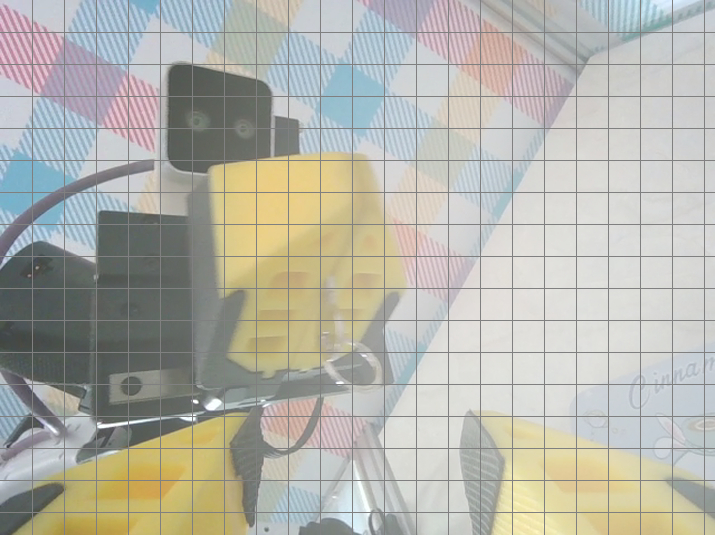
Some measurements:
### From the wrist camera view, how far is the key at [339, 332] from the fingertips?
3.2 cm.

